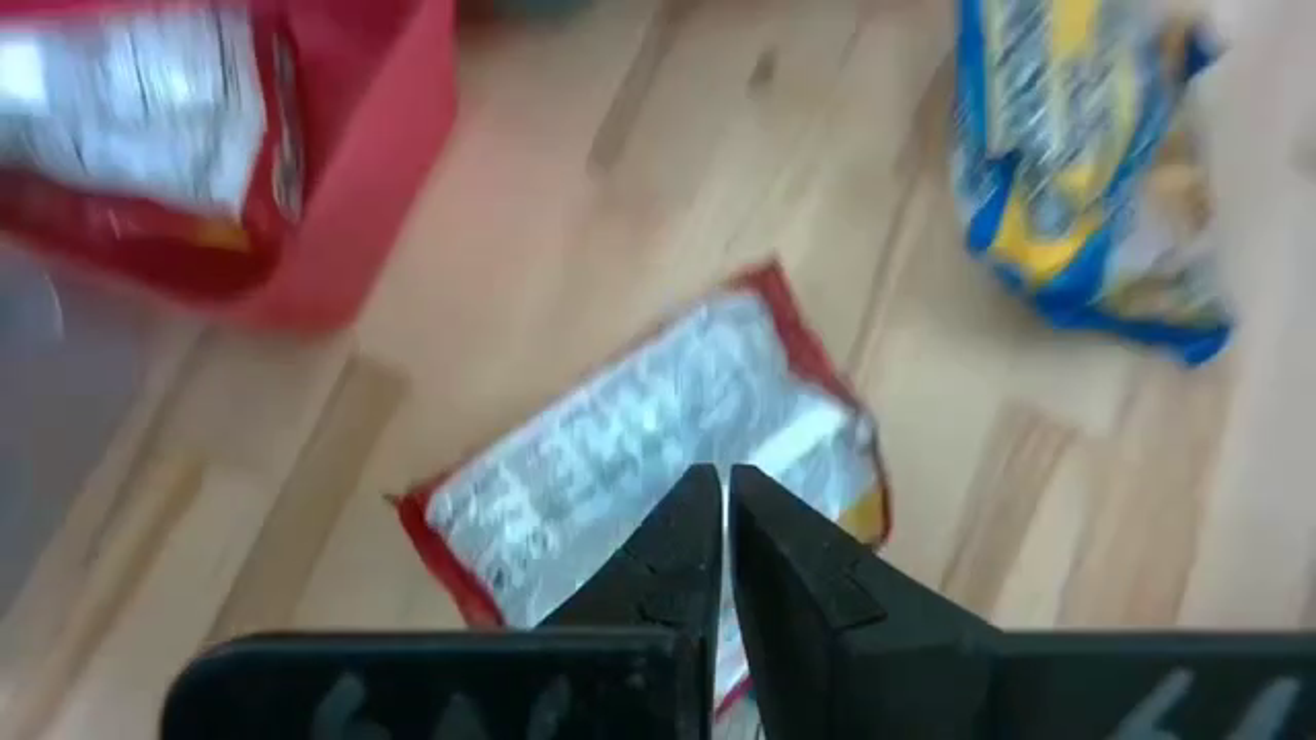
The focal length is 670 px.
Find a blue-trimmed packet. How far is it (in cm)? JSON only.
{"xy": [1076, 161], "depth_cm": 21.1}
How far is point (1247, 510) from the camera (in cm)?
24.3
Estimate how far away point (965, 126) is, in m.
0.238
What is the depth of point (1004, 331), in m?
0.248
